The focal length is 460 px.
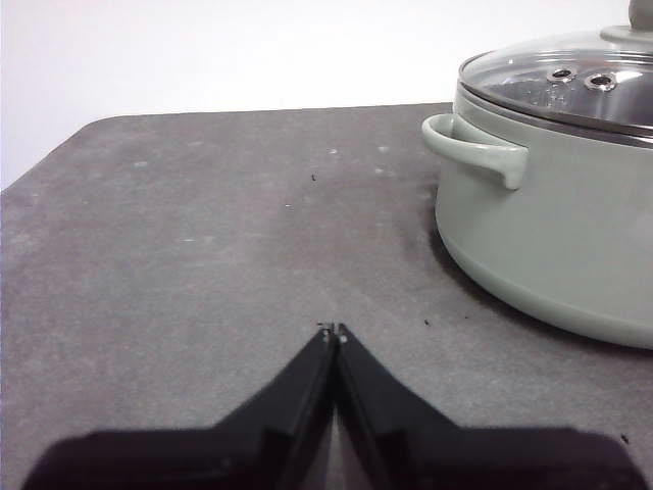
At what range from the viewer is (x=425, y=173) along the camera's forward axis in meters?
0.523

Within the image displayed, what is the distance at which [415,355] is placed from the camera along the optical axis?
0.285 m

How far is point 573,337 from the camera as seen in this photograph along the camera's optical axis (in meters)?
0.294

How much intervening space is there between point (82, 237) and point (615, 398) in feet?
1.394

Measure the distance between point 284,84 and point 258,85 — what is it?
41 mm

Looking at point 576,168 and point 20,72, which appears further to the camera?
point 20,72

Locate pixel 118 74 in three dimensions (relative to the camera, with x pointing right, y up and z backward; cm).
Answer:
(-33.0, 26.3, -71.5)

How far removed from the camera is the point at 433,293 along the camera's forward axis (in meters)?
0.336

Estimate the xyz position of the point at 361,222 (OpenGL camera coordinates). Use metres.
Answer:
(0.026, 0.022, -0.431)

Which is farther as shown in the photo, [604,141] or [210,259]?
[210,259]

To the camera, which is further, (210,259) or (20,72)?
(20,72)

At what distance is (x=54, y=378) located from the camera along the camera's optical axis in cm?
27.7

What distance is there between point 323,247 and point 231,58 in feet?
1.512

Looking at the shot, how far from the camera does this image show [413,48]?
738mm

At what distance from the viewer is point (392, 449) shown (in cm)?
6.3

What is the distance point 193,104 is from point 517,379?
658 mm

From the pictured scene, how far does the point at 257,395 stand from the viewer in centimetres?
9.0
